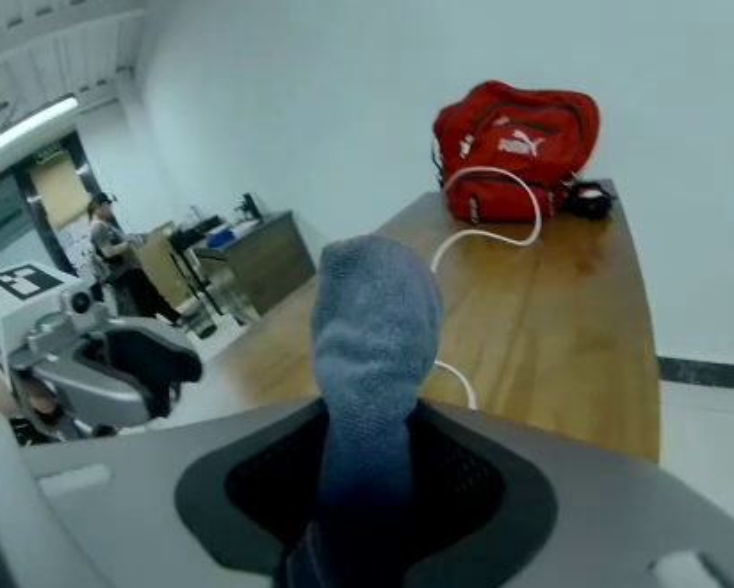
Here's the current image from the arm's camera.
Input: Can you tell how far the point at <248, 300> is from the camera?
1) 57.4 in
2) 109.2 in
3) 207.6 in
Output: 1
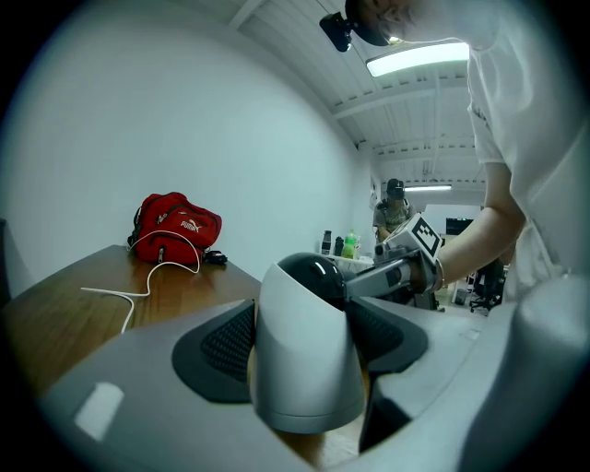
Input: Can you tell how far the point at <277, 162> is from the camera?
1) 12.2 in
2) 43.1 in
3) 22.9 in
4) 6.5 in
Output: 2
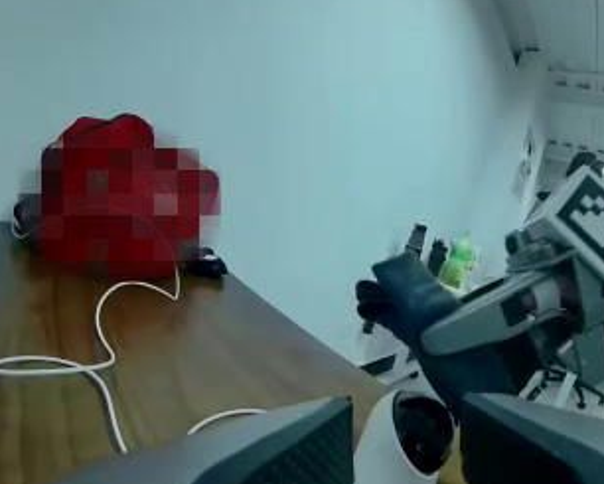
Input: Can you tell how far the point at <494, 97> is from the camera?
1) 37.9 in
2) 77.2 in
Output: 2
